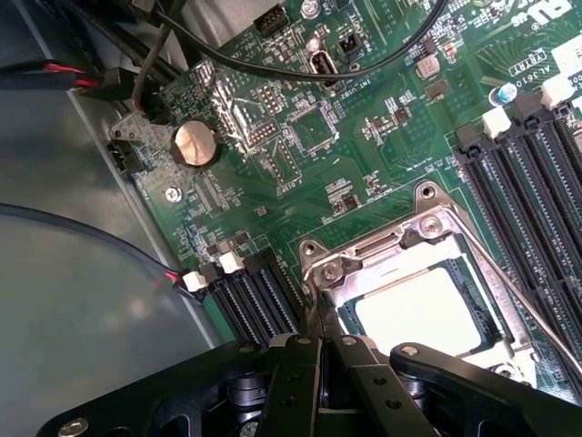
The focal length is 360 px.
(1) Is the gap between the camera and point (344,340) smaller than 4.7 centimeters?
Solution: No
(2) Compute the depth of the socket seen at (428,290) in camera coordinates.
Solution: 14.9 centimeters
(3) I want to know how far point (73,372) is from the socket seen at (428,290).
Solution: 13.3 centimeters
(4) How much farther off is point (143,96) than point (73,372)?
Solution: 3.2 centimeters
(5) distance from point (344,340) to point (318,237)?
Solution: 5.5 centimeters
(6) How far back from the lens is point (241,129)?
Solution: 16.1 centimeters
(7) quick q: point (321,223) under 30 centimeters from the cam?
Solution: Yes
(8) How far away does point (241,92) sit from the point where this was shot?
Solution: 15.8 centimeters
